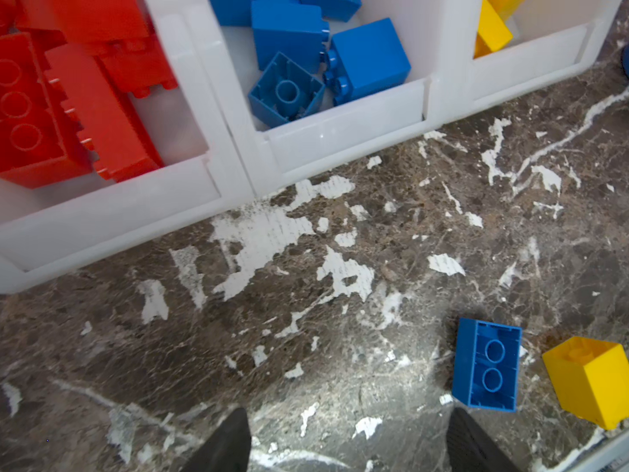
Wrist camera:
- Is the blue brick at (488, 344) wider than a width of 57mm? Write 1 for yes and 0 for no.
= 0
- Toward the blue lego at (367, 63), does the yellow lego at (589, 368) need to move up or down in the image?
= up
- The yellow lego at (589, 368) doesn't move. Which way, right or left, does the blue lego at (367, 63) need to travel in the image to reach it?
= right
